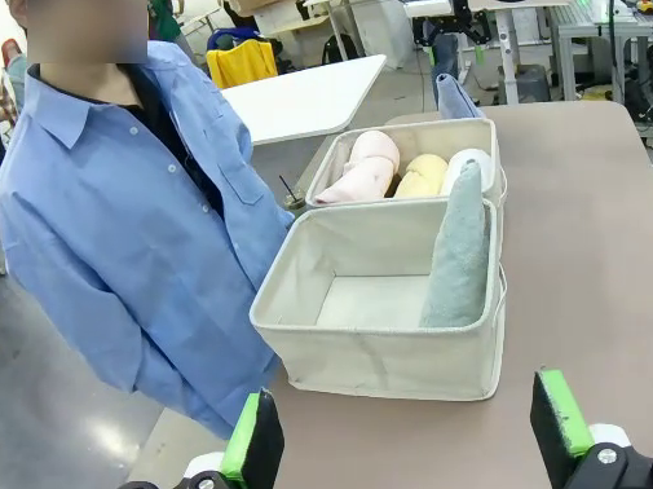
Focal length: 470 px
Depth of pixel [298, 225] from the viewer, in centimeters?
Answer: Close to 66.6cm.
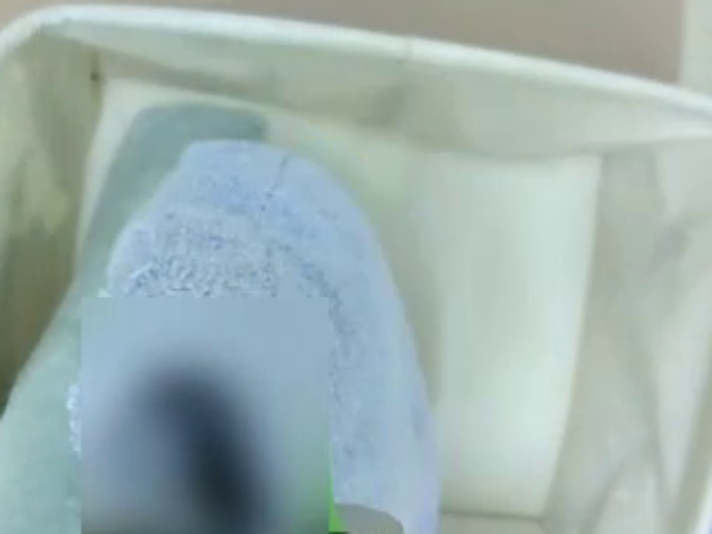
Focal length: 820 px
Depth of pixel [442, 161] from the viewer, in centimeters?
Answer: Close to 39.0cm.
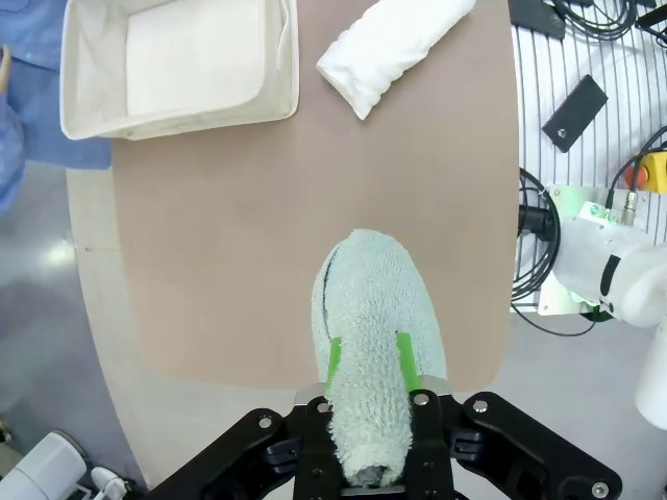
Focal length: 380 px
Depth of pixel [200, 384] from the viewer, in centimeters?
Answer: Close to 166.3cm.
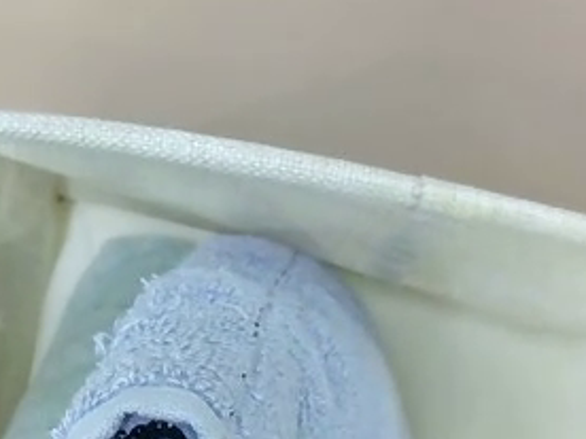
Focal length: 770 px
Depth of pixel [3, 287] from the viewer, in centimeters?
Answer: Close to 26.7cm.
